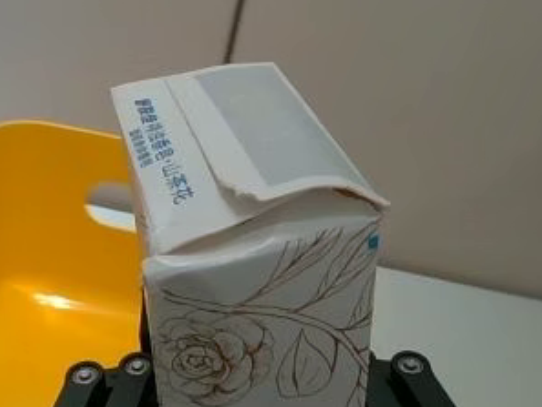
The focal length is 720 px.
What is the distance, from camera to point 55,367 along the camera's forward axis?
1.293 feet

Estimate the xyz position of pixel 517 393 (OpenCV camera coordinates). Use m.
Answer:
(0.171, 0.133, 0.509)

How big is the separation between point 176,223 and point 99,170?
0.30 metres

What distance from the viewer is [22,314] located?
41.8 centimetres

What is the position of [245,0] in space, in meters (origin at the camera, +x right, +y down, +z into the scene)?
(-0.018, -0.140, 0.499)

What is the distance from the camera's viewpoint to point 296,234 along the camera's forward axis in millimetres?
108

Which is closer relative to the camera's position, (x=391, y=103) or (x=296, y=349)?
(x=296, y=349)

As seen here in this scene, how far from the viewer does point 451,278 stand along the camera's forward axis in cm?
62.3

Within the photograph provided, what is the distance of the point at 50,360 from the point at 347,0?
0.31 m

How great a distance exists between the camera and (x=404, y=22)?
0.51 m

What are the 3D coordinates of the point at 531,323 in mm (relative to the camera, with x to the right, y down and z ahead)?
(208, 97, 586)

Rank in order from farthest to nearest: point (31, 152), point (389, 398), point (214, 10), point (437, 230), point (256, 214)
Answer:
point (437, 230) > point (214, 10) > point (31, 152) > point (389, 398) > point (256, 214)

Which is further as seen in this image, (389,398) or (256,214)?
(389,398)

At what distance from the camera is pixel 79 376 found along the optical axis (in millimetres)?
149

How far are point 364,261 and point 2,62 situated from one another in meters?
0.47

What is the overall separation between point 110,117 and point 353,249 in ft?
1.50

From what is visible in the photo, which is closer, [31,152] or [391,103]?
[31,152]

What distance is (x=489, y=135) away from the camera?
21.62 inches

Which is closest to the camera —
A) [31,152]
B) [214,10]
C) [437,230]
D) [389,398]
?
[389,398]

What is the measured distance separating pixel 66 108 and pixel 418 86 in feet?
0.86

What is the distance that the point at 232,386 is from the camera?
12.0 cm

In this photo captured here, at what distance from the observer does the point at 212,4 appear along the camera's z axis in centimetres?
49.9

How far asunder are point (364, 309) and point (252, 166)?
3.0cm
